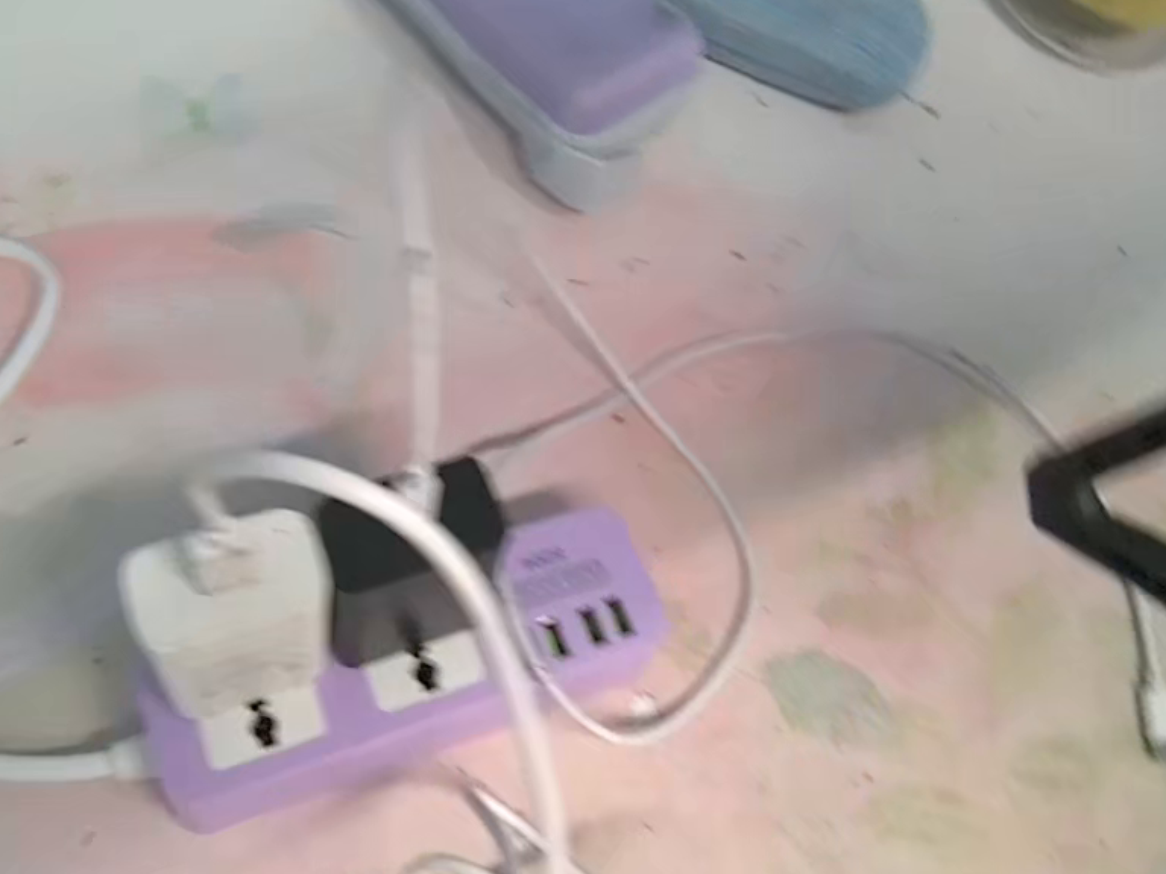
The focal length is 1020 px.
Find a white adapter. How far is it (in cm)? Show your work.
Location: (225, 595)
Endpoints: (142, 644), (330, 585)
Apparent size = √((330 - 142)² + (644 - 585)²) = 197 px
Real size ≈ 4.6 cm
Depth = focal length · real size / apparent size = 1020 · 4.6 / 197 = 23.8 cm
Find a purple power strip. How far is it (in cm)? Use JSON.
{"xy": [570, 569], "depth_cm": 32.0}
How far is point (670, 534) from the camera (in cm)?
36.0
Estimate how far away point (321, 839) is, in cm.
30.7
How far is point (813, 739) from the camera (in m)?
0.34
